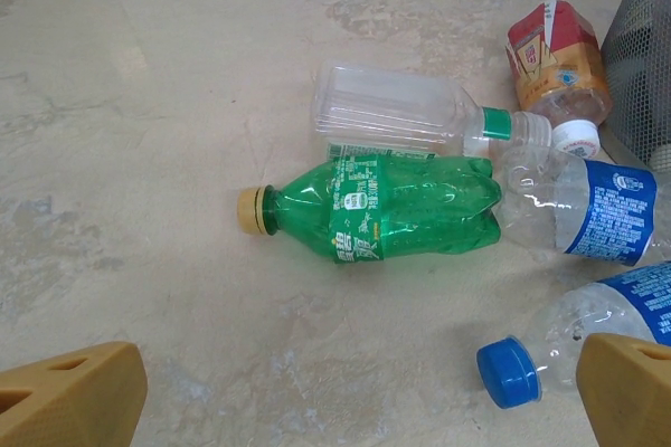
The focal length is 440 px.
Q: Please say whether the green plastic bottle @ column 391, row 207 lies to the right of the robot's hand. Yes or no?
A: yes
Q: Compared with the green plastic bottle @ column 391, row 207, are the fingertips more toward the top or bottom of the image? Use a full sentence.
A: The fingertips are closer to the bottom edge than the green plastic bottle @ column 391, row 207.
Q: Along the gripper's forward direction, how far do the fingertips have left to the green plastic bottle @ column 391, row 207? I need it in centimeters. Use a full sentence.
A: Only counting the approach direction, the green plastic bottle @ column 391, row 207 is forward of the fingertip plane by 15.9 centimeters.
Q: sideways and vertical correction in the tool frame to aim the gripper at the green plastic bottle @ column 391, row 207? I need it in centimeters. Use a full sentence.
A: To line the gripper up with the green plastic bottle @ column 391, row 207 in its own frame, it should move 2.1 centimeters right and 4.5 centimeters down.
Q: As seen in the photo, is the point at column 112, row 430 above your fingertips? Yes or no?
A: No.
